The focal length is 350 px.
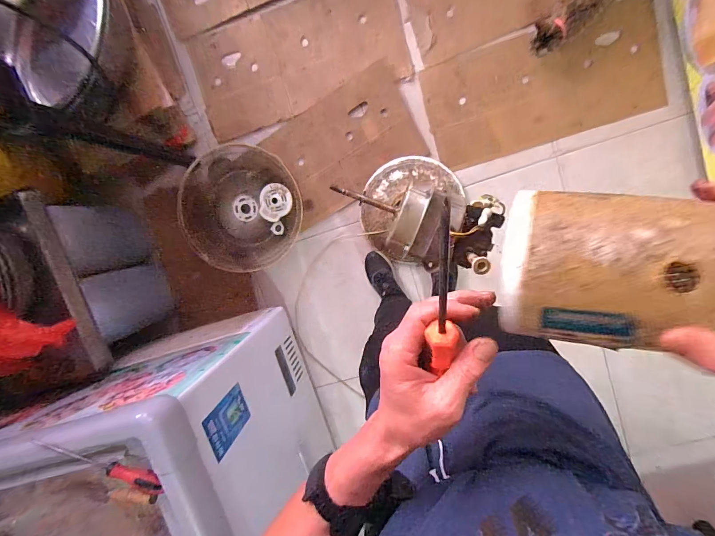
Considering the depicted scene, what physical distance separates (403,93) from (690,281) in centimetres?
117.2

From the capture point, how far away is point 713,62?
37.95 inches

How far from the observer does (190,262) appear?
1.457 metres

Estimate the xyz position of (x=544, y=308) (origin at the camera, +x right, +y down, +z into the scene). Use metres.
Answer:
(0.133, 0.029, 0.249)

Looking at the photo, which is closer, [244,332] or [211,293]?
[244,332]

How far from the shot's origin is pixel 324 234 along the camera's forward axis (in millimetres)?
1238

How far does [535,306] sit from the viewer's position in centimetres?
25.2

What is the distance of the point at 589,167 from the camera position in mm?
1230

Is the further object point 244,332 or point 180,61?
point 180,61

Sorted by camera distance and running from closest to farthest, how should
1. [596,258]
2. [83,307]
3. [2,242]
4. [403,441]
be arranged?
[596,258] < [403,441] < [2,242] < [83,307]

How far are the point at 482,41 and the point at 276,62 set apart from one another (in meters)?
0.699

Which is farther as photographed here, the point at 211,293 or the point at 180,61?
the point at 211,293

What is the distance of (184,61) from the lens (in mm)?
1191

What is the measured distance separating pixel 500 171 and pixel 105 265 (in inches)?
52.58

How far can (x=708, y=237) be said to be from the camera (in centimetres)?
20.8

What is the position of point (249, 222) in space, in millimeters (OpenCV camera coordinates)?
(-394, -165, 1282)

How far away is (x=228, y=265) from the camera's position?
129.2cm

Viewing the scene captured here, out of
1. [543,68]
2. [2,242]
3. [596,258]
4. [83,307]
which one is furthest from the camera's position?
[543,68]

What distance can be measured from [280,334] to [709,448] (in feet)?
4.524

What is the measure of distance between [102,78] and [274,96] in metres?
0.517

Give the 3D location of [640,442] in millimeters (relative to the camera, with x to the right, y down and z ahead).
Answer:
(986, 609, 1221)

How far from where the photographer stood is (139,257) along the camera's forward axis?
1.265 meters

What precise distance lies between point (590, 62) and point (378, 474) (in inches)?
55.06
